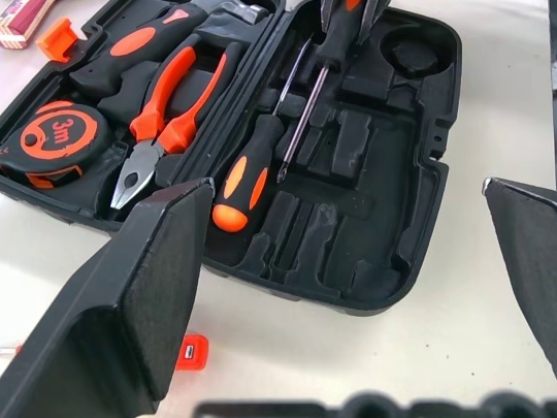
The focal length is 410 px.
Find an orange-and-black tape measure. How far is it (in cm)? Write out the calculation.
Location: (47, 152)
Edge pixels: (23, 177), (94, 109)
Size in pixels = sqrt((94 - 23)**2 + (177 - 109)**2) = 98 px
Actual size ~ 5.8 cm
Depth = focal length * actual size / size in pixels = 410 * 5.8 / 98 = 24.3 cm
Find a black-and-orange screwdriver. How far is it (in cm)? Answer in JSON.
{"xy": [240, 193], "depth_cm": 22.9}
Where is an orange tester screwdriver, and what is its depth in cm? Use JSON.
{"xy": [158, 139], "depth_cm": 25.1}
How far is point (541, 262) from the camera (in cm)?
7.9
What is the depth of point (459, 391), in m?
0.196
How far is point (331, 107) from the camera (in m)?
0.272
